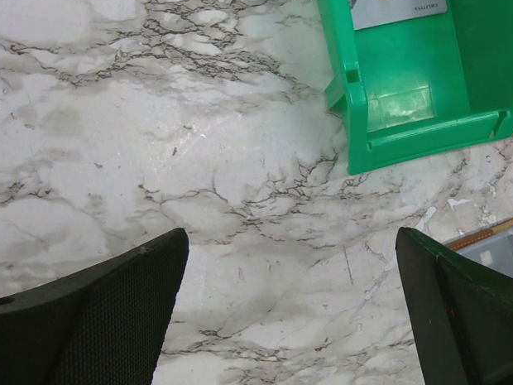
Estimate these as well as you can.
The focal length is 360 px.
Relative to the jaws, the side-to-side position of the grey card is 6.3 cm to the right.
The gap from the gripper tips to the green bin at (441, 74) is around 19.5 cm.
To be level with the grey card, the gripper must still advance 18.9 cm.
